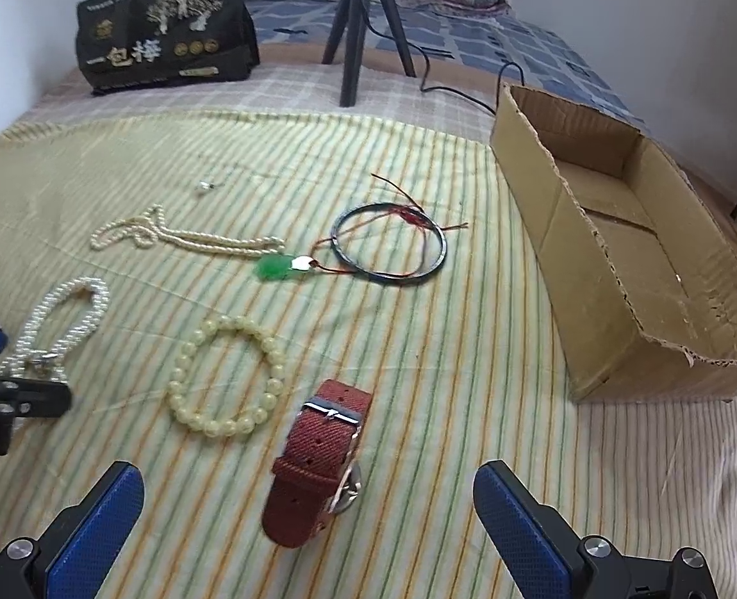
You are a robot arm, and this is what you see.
<question>the depth at pixel (404, 585) (centimeters)?</question>
<answer>~12.7 cm</answer>
<question>the depth at pixel (559, 343) (centimeters)?</question>
<answer>~20.8 cm</answer>
<question>the depth at pixel (501, 103) (centimeters)?</question>
<answer>~28.7 cm</answer>
<question>the depth at pixel (500, 117) (centimeters)?</question>
<answer>~29.4 cm</answer>
<question>the depth at pixel (281, 309) (centimeters)?</question>
<answer>~20.1 cm</answer>
<question>the depth at pixel (29, 115) (centimeters)?</question>
<answer>~36.9 cm</answer>
<question>Give me the depth of pixel (184, 97). (Unit: centimeters)</question>
<answer>~36.7 cm</answer>
<question>Kindly provide the distance between pixel (501, 103) and pixel (559, 343). (Unit: centimeters)</question>
<answer>~20.1 cm</answer>
